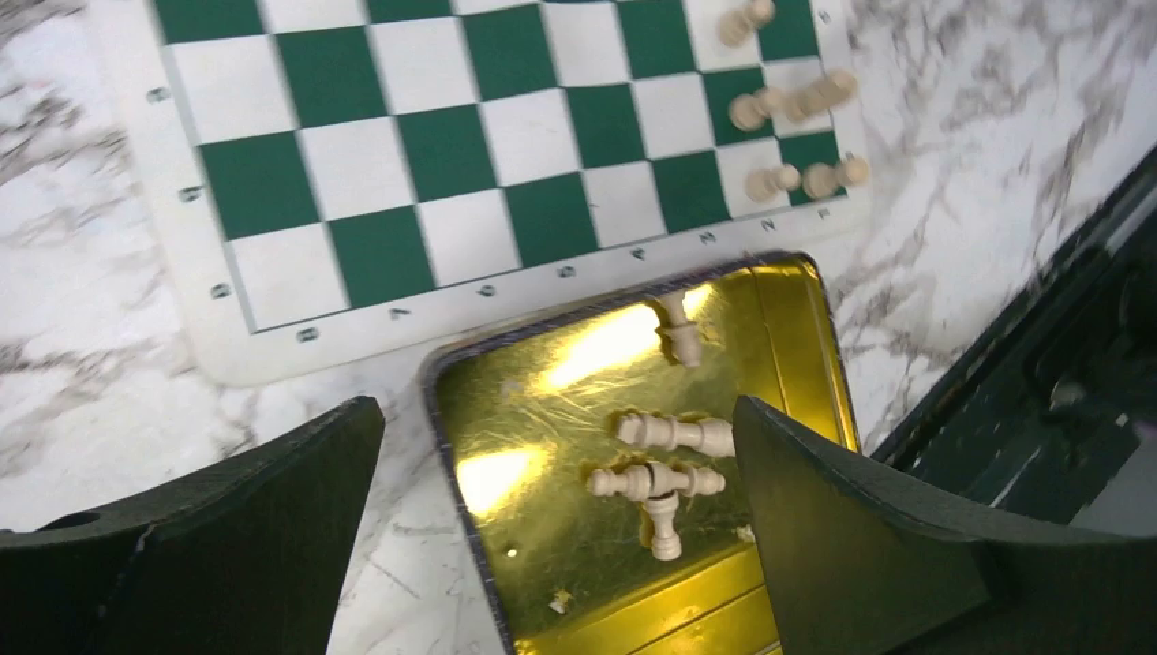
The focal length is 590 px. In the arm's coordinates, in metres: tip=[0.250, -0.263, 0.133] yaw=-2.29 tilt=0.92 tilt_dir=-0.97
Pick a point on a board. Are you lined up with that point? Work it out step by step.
Board: at (431, 167)
Going straight down, the gripper lands at: (485, 380)
Gap right in the picture ≈ -0.022 m
Gap up in the picture ≈ 0.091 m
Picture right, in the arm's axes = (cos(yaw), sin(yaw)) = (cos(-2.29), sin(-2.29)) = (-0.659, -0.752)
Picture up, in the arm's axes = (-sin(yaw), cos(yaw)) = (0.752, -0.659)
Move = gap right · picture right + gap up · picture up = -0.022 · (-0.659, -0.752) + 0.091 · (0.752, -0.659) = (0.083, -0.043) m
Goal = tip + move = (0.250, -0.263) + (0.083, -0.043) = (0.333, -0.306) m
Distance to move = √(0.083² + (-0.043)²) = 0.093 m
Lined up (within 0.02 m)? 0.093 ≥ 0.02, so no
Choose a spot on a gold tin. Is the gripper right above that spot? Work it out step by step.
Gold tin: at (532, 389)
Going straight down, the gripper lands at: (485, 380)
Gap right in the picture ≈ 0.021 m
Gap up in the picture ≈ -0.004 m
Picture right, in the arm's axes = (cos(yaw), sin(yaw)) = (cos(-2.29), sin(-2.29)) = (-0.659, -0.752)
Picture up, in the arm's axes = (-sin(yaw), cos(yaw)) = (0.752, -0.659)
Move = gap right · picture right + gap up · picture up = 0.021 · (-0.659, -0.752) + (-0.004) · (0.752, -0.659) = (-0.017, -0.013) m
Goal = tip + move = (0.250, -0.263) + (-0.017, -0.013) = (0.233, -0.276) m
Distance to move = √((-0.017)² + (-0.013)²) = 0.021 m
Lined up (within 0.02 m)? 0.021 ≥ 0.02, so no
